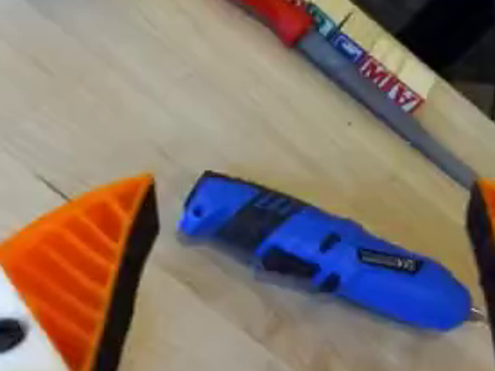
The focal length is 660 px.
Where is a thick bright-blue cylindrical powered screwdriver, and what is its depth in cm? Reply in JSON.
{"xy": [300, 242], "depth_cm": 39.2}
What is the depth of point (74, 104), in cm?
40.5
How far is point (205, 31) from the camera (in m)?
0.486
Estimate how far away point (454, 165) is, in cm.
53.9
